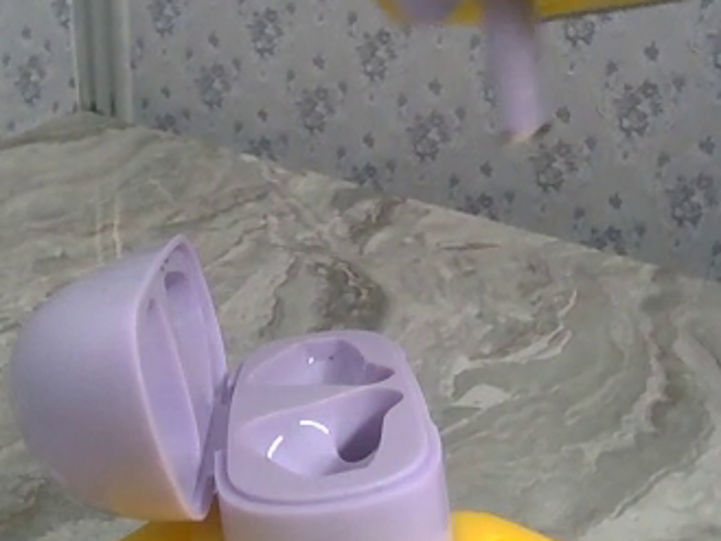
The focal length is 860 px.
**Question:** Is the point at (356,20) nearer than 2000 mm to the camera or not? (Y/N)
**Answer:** Y

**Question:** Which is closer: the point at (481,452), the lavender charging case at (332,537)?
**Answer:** the lavender charging case at (332,537)

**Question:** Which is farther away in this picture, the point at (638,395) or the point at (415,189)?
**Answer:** the point at (415,189)

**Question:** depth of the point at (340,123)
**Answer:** ~817 mm

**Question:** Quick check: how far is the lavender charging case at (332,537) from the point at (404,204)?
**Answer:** ~664 mm

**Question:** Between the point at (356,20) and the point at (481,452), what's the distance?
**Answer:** ~443 mm

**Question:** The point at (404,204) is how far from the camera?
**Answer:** ~726 mm

